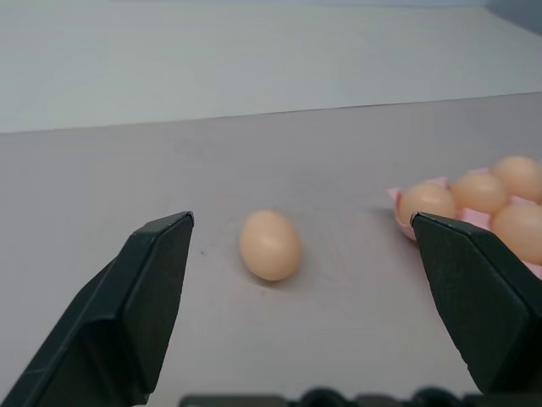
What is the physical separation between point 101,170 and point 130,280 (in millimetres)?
232

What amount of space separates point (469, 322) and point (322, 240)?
0.548 ft

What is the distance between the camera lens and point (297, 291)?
210 millimetres

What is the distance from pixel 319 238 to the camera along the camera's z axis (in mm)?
242

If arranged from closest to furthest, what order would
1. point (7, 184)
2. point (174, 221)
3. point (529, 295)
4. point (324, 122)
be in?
point (529, 295)
point (174, 221)
point (7, 184)
point (324, 122)

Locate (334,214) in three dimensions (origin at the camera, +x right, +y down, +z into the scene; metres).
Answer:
(0.049, 0.008, 0.261)

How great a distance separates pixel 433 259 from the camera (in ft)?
0.303

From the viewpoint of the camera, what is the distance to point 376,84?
0.437 m

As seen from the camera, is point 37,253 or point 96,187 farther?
point 96,187

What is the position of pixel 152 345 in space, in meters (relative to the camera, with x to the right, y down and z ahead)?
(-0.025, 0.029, 0.069)

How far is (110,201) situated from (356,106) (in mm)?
284

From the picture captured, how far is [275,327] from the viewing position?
0.192 meters

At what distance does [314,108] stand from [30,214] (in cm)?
28.3

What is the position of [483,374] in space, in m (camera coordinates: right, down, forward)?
(0.045, 0.036, 0.069)

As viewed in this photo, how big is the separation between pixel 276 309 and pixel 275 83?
11.45 inches

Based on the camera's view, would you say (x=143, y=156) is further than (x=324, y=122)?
No

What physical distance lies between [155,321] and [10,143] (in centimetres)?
28.8

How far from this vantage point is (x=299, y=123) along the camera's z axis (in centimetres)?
34.8

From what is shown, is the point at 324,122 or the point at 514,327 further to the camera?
the point at 324,122

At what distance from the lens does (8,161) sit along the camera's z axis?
0.258 meters

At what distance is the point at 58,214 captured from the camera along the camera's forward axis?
229 millimetres

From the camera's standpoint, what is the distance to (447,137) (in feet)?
1.195

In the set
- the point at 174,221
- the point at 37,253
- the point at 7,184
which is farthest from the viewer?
the point at 7,184
